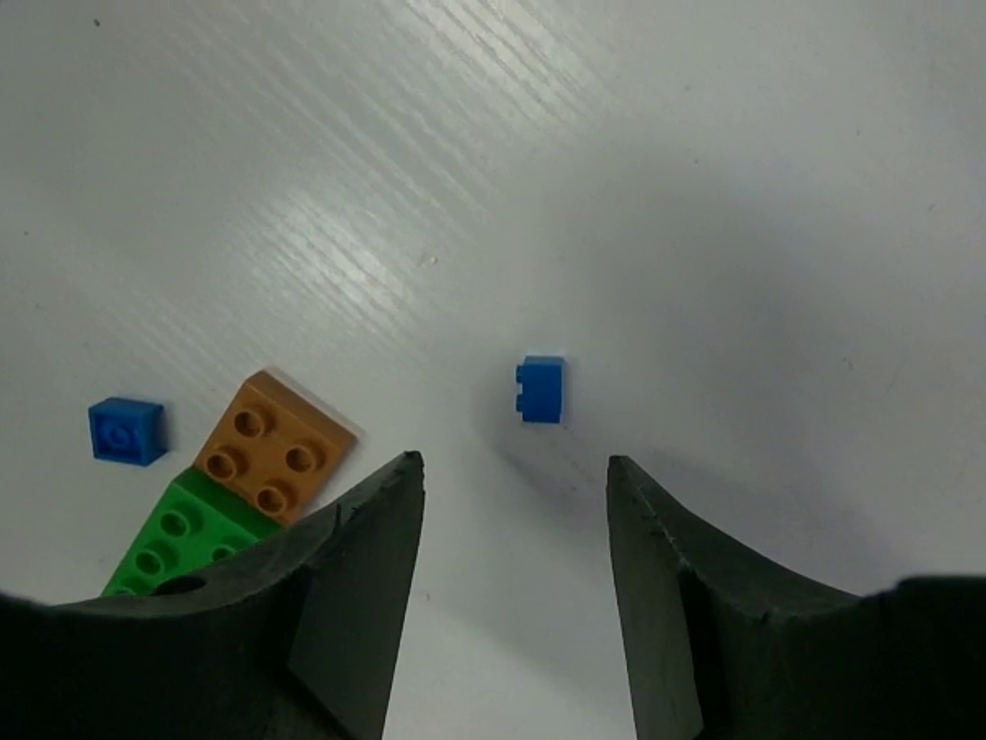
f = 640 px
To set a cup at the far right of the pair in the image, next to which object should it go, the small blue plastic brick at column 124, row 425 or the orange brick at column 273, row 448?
The orange brick.
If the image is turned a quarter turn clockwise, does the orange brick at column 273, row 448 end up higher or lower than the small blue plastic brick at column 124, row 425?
Lower.
